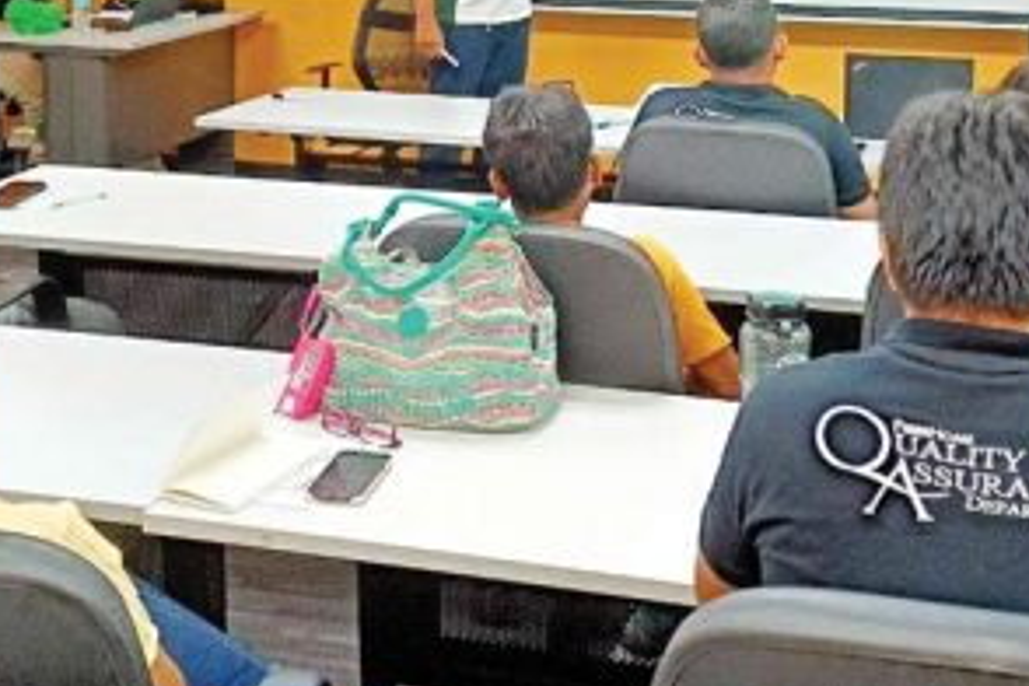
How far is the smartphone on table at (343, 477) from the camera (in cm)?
223.0
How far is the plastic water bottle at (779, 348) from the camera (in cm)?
282.2
